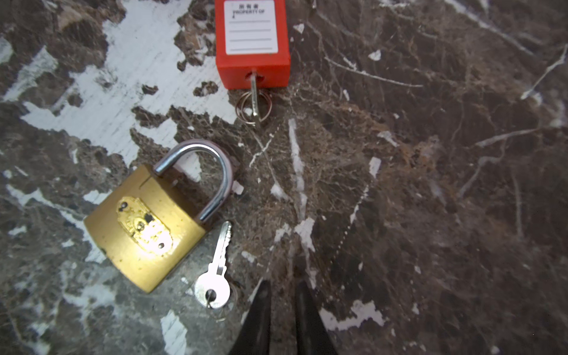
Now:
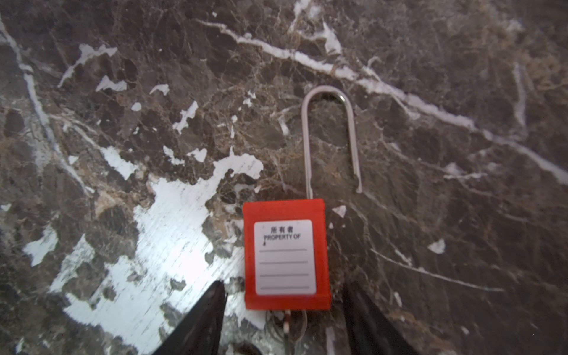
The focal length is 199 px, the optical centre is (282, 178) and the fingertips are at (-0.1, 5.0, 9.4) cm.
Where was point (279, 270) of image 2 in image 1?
[246, 36]
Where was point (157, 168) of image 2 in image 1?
out of view
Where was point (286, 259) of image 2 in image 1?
[252, 27]
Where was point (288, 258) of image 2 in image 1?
[254, 27]
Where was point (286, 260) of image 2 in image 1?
[252, 29]
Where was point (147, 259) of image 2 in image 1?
[117, 68]
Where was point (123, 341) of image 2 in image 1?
[91, 143]
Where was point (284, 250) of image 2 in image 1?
[250, 21]
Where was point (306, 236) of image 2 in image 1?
[269, 11]
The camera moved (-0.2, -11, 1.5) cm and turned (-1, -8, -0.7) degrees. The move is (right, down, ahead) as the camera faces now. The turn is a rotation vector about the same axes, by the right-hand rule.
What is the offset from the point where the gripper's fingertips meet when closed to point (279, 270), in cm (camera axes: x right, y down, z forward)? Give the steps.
Match in image 1: (246, 36)
Lens distortion: small
Without the rotation = (246, 36) rotated by (1, 8, 0.7) degrees = (276, 33)
Disparity in y = 33 - 270 = -237 px
Pixels from centre = 33 - 178 = -145 px
Depth = (focal length * move down - pixels from centre * move ahead) / disparity = (199 * (-11) - (-145) * 1.5) / (-237) = (-2189 - (-217.5)) / (-237) = -1971.5 / (-237) = 8.3 cm
Right of the camera ≈ -0.1 cm
Down from the camera ≈ 3.6 cm
From the fingertips = (right, down, depth) - fingertips = (-0.1, 3.6, 8.3) - (-0.1, 5.0, 9.4) = (0.0, -1.4, -1.1) cm
Between the fingers? maybe
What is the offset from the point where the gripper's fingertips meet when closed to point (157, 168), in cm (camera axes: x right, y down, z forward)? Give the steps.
Match in image 1: out of view, so can't triangulate
Estimated depth ≈ 12.1 cm
Right of the camera = (x - centre x) * depth / focal length = (157 - 282) * 12.1 / 199 = -7.6 cm
Down from the camera = (y - centre y) * depth / focal length = (168 - 178) * 12.1 / 199 = -0.6 cm
From the fingertips = (right, down, depth) - fingertips = (-7.6, -0.6, 12.1) - (-0.1, 5.0, 9.4) = (-7.5, -5.6, 2.7) cm
Between the fingers? no
